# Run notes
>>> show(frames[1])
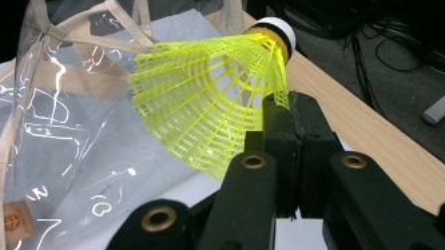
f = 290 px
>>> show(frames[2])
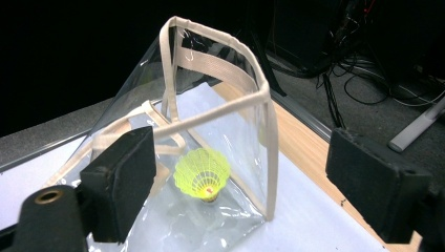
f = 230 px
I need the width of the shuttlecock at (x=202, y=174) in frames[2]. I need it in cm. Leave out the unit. 6.0
